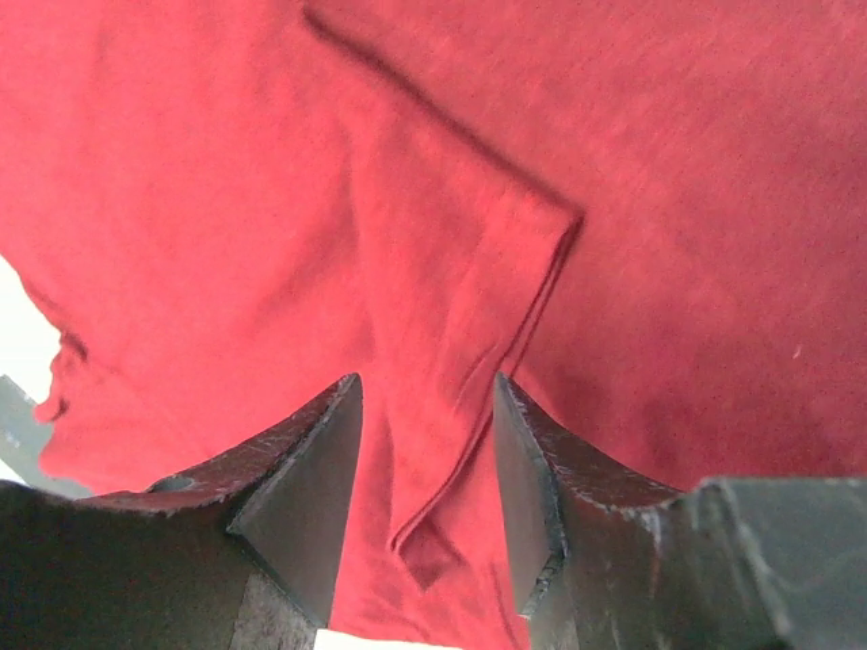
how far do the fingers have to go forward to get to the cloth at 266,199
7.9 cm

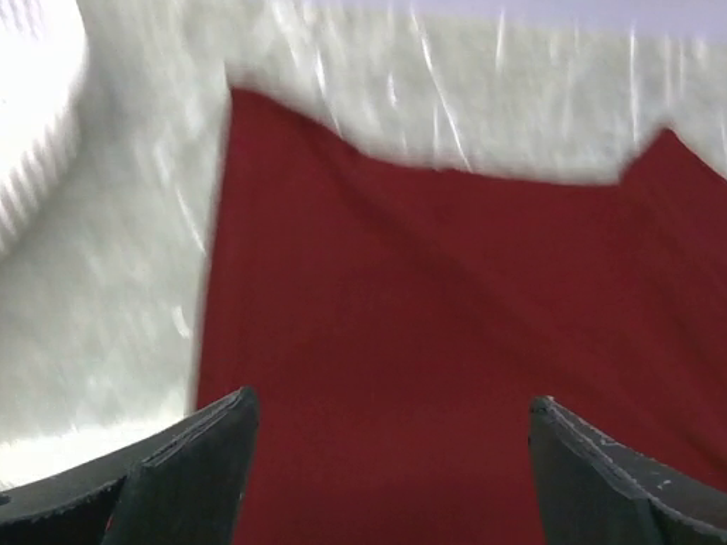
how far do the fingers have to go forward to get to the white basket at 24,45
28.8 cm

